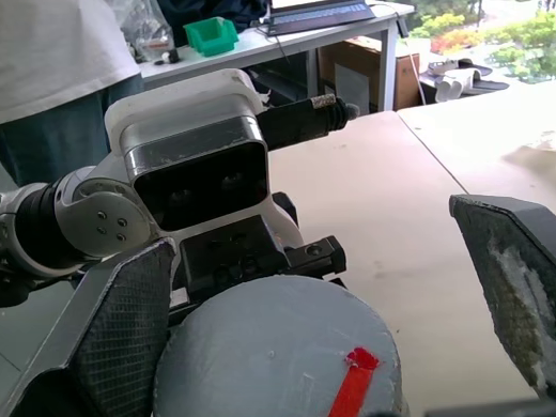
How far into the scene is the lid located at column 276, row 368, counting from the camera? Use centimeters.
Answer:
Somewhere near 8.0 centimetres.
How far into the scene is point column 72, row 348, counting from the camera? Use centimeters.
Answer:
Somewhere near 6.0 centimetres.
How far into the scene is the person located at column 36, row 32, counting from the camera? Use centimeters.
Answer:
Somewhere near 84.2 centimetres.
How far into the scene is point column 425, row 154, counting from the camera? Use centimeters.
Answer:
Somewhere near 51.9 centimetres.
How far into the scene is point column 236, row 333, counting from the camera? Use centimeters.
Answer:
Somewhere near 8.7 centimetres.
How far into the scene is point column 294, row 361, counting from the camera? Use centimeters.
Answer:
Somewhere near 8.1 centimetres.
